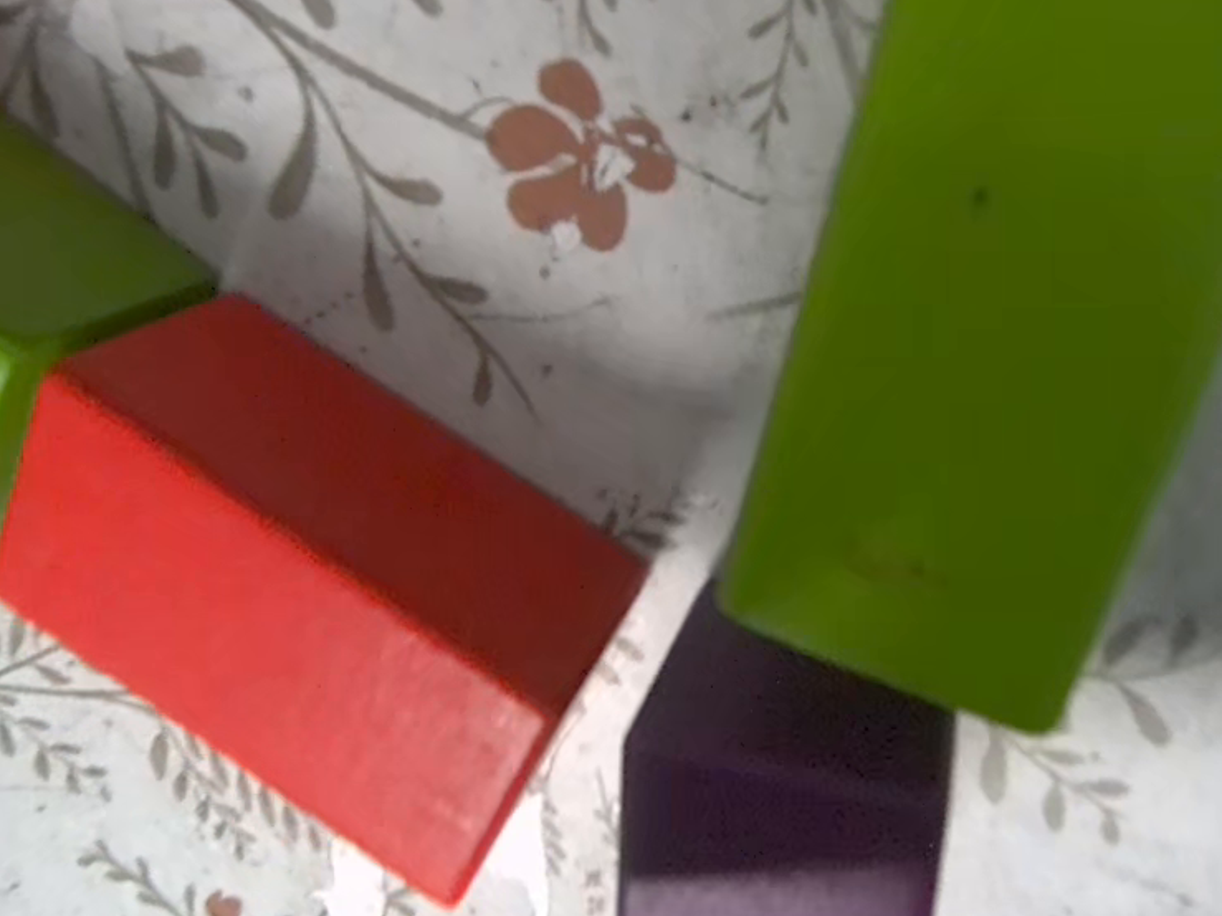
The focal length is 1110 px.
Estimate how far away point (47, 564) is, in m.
0.112
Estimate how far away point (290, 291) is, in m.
0.129
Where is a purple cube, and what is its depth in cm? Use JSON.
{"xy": [784, 764], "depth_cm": 9.6}
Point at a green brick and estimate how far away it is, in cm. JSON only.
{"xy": [1126, 0], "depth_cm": 7.3}
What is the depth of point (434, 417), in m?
0.129
